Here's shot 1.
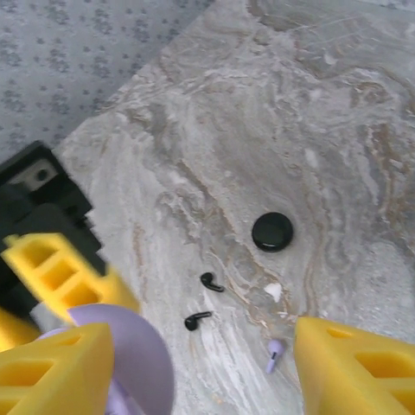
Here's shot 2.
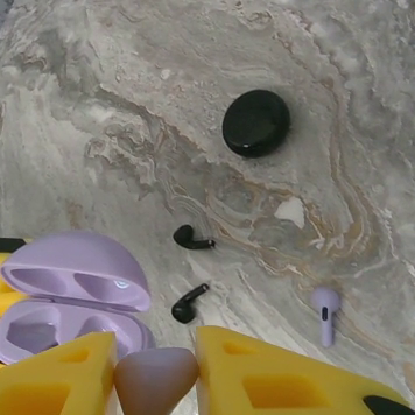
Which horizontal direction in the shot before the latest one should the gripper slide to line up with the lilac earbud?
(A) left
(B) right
B
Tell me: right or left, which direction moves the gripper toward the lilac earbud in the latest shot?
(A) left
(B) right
B
